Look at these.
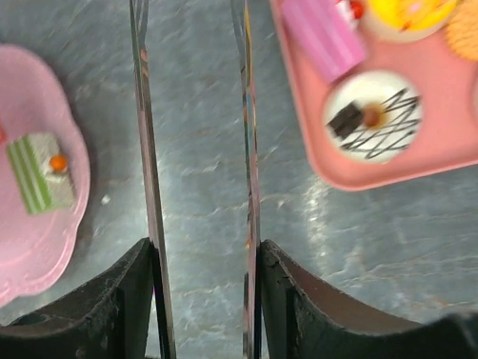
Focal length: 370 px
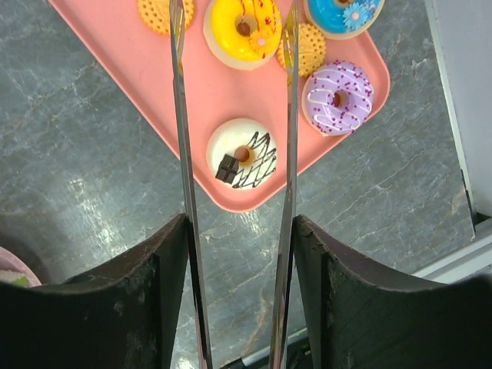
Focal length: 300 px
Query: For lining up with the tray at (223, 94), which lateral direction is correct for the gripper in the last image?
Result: left
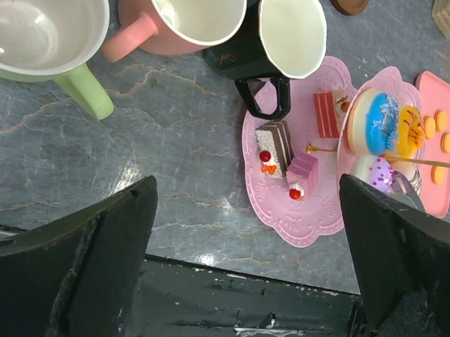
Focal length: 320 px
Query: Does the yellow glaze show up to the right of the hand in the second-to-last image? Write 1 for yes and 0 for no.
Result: 1
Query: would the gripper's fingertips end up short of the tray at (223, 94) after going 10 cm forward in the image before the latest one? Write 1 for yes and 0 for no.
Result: 1
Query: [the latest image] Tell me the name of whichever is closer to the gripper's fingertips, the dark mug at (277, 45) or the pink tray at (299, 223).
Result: the dark mug
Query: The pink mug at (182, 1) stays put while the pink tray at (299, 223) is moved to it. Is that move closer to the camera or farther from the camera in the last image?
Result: closer
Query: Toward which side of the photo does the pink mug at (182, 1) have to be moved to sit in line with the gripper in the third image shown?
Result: right
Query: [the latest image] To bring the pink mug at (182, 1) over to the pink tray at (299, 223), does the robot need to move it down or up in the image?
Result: down
